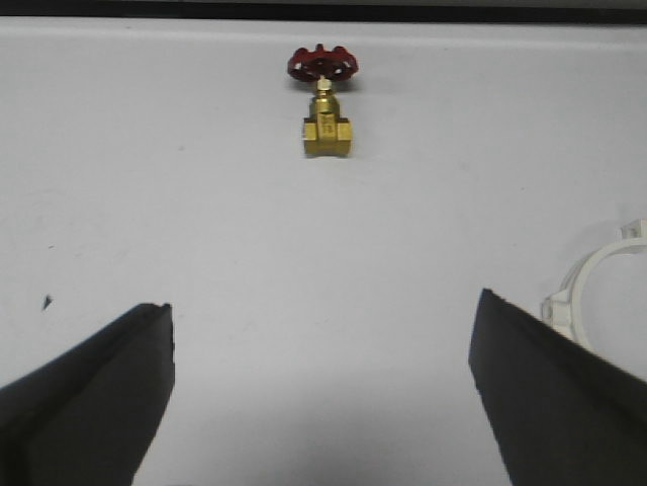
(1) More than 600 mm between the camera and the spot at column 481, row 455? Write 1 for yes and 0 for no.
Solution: 0
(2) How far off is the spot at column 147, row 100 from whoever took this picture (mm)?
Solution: Roughly 380 mm.
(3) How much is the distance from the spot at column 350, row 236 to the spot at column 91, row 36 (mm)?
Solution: I'd say 259 mm.
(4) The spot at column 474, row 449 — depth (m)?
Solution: Roughly 0.311 m.
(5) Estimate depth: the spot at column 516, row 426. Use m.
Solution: Maybe 0.096 m.
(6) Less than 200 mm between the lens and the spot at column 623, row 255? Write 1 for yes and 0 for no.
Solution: 0
